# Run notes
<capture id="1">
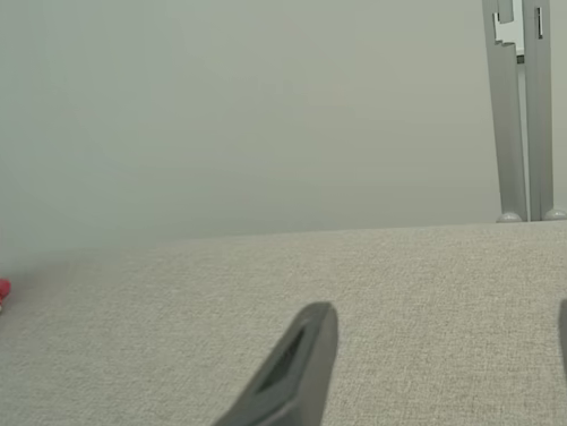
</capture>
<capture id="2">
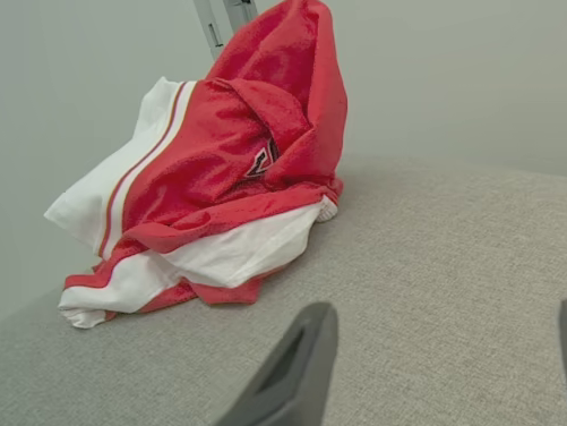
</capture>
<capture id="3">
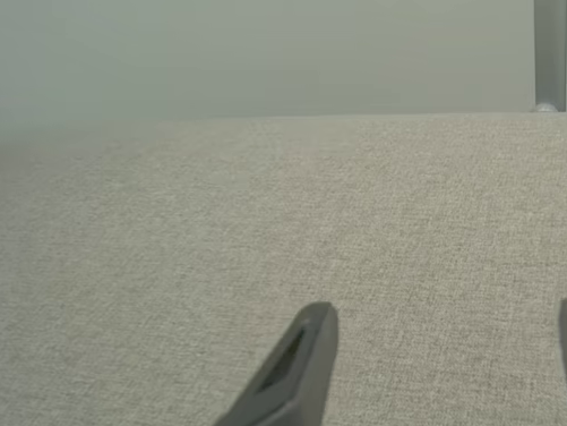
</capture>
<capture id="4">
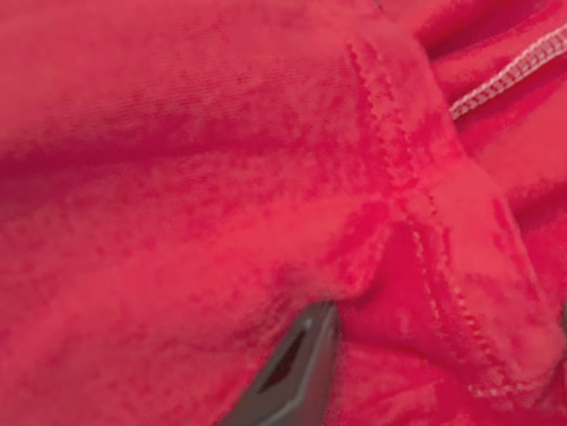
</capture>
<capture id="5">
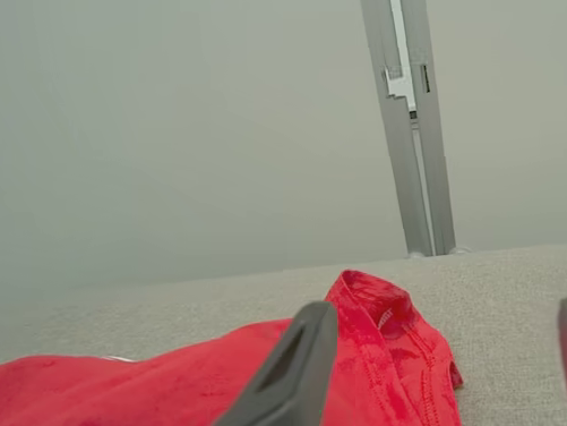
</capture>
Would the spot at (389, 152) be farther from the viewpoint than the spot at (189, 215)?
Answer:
No.
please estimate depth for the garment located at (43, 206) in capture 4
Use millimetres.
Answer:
122 millimetres.
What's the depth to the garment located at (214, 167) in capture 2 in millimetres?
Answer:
416 millimetres.
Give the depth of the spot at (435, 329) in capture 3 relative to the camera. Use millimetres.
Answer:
209 millimetres.
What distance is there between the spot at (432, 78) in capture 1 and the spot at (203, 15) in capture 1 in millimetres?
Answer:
314 millimetres.
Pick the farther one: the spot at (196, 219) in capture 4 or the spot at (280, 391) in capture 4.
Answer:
The spot at (196, 219) in capture 4.
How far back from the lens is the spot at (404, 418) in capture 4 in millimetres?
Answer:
98 millimetres.
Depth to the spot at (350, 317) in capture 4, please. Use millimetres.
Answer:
107 millimetres.
